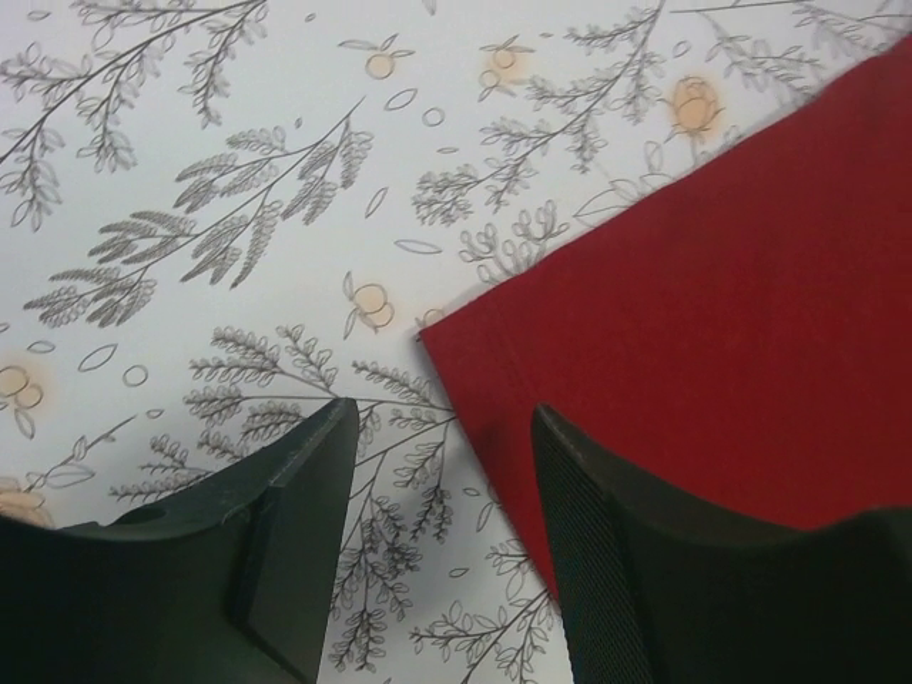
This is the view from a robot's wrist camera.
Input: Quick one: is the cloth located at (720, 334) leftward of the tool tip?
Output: No.
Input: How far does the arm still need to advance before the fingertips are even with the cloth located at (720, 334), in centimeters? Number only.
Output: 3.7
